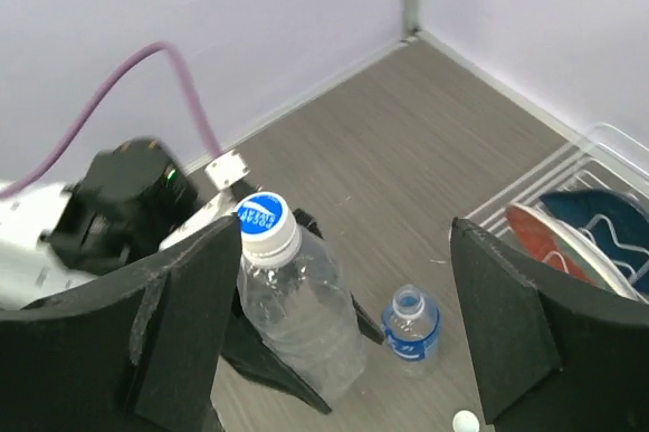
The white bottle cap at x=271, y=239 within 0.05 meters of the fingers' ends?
No
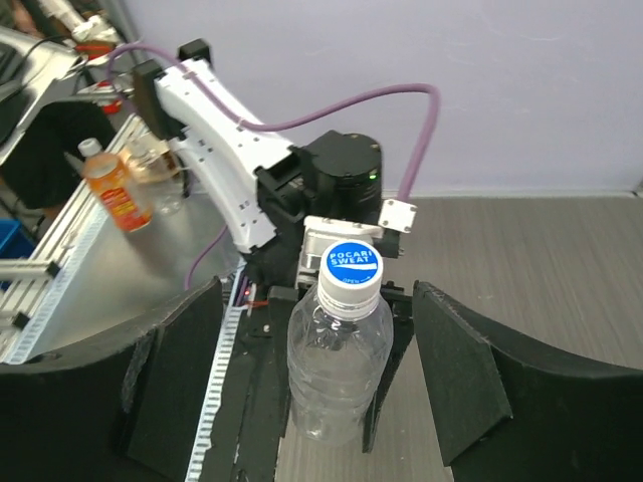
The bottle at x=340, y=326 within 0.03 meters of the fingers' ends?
No
